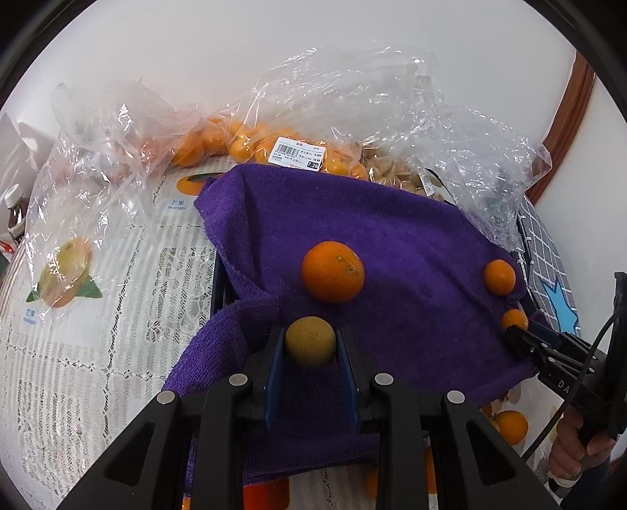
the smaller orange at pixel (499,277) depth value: 8.1 in
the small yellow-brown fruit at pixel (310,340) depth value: 4.1 in
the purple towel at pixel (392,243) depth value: 8.8 in
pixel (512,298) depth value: 8.3 in
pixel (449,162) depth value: 10.2 in
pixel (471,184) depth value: 10.5 in
